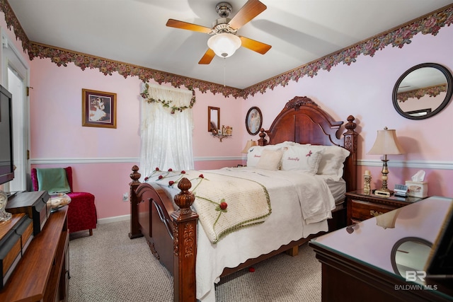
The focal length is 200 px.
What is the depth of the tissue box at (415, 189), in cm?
212.1
